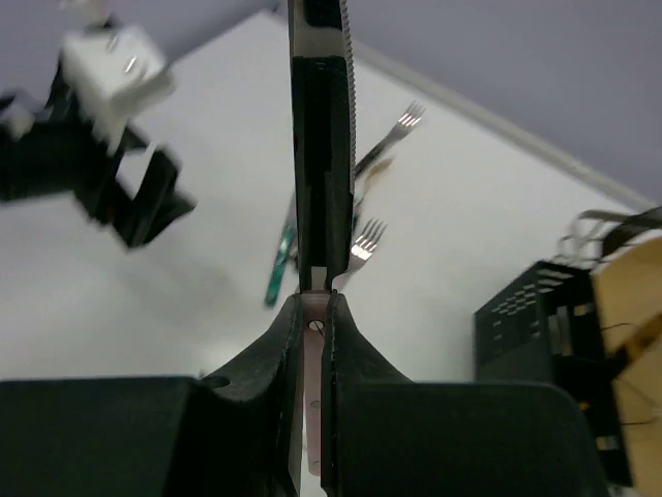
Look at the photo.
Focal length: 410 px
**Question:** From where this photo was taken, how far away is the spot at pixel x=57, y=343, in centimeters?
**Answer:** 42.3

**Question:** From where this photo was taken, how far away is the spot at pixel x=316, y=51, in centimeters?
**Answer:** 9.2

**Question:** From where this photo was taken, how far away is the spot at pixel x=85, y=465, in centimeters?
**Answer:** 3.0

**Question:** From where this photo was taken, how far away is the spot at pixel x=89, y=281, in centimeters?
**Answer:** 46.1

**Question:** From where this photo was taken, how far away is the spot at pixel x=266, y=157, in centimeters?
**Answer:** 56.5

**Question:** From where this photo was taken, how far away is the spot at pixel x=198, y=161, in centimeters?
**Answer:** 55.8

